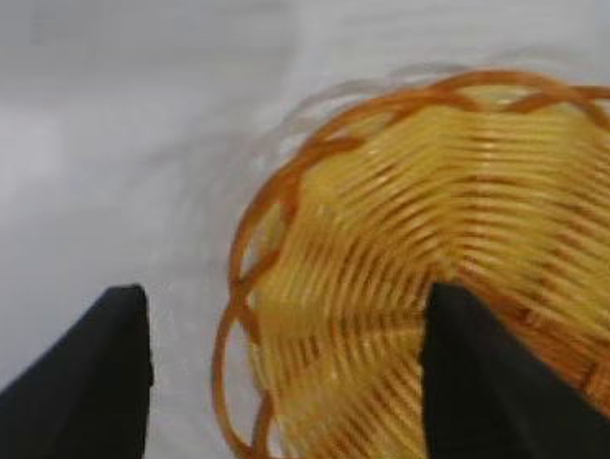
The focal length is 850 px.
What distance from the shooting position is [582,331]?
0.781ft

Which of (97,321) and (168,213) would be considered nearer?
(97,321)

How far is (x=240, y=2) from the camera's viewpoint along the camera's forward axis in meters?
0.241

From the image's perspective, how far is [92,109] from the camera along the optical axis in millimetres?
241

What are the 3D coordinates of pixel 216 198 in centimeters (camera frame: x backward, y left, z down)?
(-24.4, 2.6, -0.9)

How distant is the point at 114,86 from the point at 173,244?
0.159 feet

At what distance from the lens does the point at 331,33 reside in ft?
0.796

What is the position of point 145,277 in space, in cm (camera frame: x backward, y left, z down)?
(-24.5, 4.6, 1.4)

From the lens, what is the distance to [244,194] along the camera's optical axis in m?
0.244

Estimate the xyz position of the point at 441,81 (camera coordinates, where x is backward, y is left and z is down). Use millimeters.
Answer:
(-244, -39, -43)

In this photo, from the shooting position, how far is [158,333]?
246mm

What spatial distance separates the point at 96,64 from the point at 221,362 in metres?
0.093

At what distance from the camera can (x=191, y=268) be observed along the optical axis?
0.804 ft

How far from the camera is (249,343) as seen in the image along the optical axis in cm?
24.8

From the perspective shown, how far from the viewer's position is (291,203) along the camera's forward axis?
0.801 feet

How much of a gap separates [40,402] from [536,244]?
175mm

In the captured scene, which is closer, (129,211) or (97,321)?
(97,321)

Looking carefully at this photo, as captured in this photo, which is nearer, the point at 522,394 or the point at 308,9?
the point at 522,394

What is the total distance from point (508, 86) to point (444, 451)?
0.510 ft

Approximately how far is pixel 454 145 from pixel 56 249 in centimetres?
11.7

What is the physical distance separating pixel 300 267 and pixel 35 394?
6.18 inches
